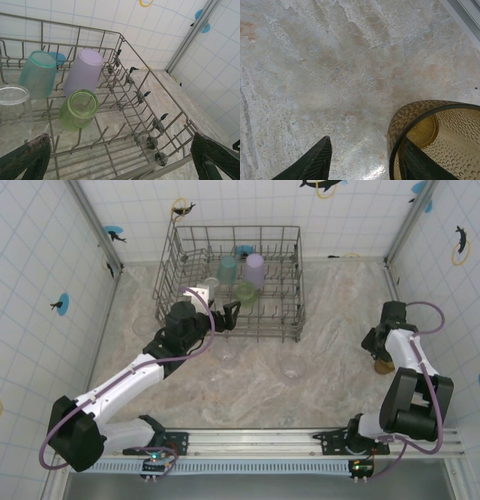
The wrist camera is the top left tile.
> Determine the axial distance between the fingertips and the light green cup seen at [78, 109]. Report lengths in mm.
177 mm
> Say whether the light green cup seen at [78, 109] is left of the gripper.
Yes
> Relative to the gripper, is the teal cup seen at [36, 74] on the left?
Yes
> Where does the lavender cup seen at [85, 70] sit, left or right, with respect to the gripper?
Left
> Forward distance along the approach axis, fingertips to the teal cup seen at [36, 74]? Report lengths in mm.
222 mm
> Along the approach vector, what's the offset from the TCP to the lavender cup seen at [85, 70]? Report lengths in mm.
243 mm
